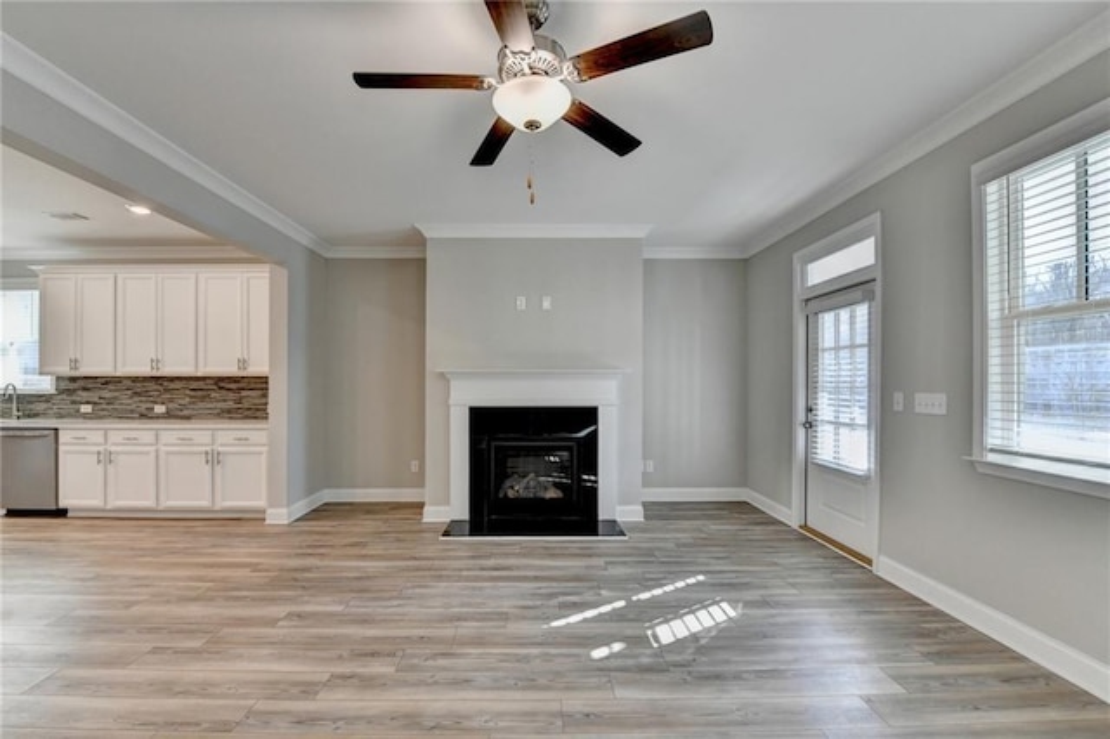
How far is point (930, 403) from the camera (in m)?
2.936
